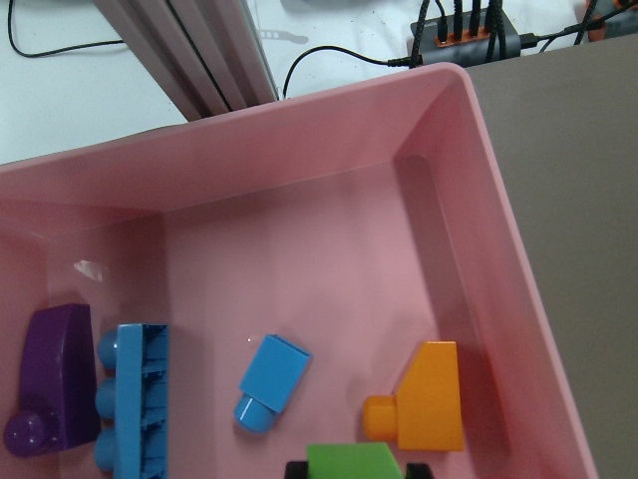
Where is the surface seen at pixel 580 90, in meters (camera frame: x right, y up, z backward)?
(0.196, 0.111, -0.346)

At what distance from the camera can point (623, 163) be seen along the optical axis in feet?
1.084

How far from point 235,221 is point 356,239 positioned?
9.2 cm

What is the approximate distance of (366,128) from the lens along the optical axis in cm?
29.6

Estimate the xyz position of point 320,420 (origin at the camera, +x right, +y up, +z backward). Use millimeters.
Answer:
(0, -123, -311)

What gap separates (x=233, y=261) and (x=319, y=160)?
0.322ft

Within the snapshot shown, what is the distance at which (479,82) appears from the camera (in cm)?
35.4

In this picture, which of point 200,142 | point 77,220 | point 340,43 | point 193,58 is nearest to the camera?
point 193,58

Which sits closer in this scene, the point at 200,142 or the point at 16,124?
the point at 200,142

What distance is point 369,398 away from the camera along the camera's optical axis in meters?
0.290

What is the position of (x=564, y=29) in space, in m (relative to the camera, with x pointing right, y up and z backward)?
(0.239, 0.203, -0.448)

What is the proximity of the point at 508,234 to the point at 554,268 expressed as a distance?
0.378 feet

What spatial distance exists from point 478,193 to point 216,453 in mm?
241

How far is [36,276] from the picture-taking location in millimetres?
342

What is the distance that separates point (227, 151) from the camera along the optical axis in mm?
290

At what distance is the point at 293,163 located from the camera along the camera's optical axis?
1.057ft

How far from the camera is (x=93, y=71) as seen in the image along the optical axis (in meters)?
0.523

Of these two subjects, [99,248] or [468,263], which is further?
[99,248]

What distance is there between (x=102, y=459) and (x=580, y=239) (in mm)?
353

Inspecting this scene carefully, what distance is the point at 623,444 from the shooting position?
290mm

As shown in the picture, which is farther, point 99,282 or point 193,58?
point 99,282

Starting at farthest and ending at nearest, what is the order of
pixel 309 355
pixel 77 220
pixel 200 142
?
pixel 77 220 → pixel 309 355 → pixel 200 142

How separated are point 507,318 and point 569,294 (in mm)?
89
